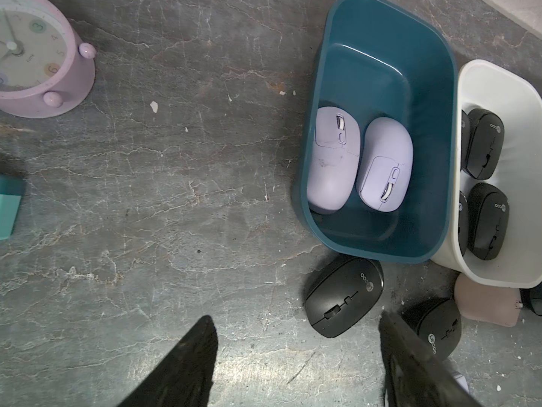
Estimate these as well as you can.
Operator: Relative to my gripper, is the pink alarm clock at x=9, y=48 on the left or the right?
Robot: Left, that's it.
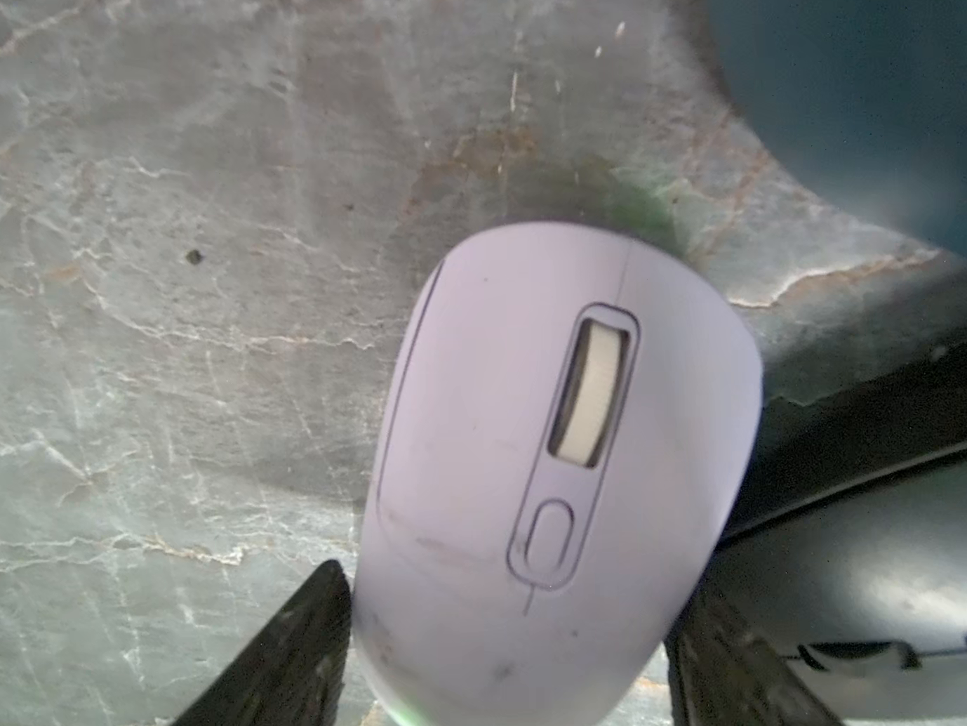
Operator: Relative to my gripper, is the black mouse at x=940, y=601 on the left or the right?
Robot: Right, that's it.
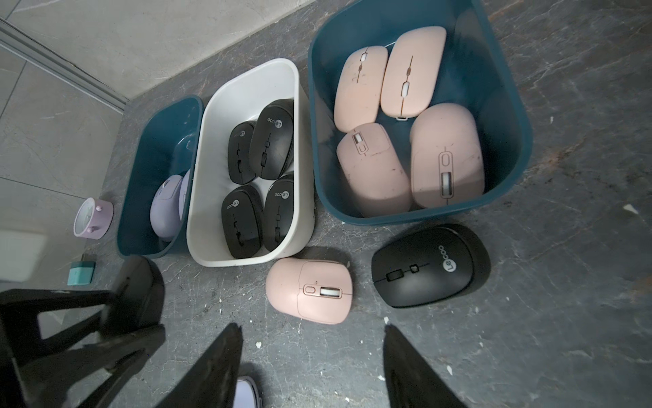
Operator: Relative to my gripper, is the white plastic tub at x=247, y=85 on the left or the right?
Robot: Left, that's it.
